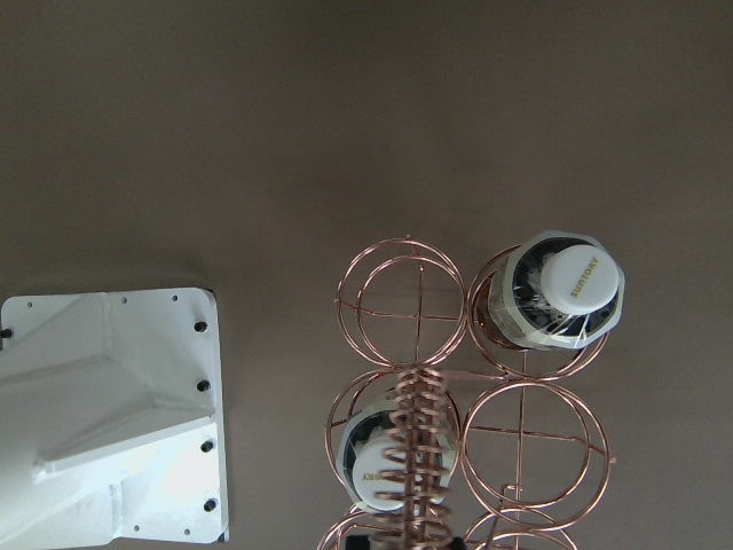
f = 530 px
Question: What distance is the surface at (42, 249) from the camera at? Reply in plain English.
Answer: Around 20.9in.

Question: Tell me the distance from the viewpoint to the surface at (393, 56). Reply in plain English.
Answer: Depth: 19.2in.

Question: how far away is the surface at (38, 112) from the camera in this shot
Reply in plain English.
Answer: 20.9in or so.

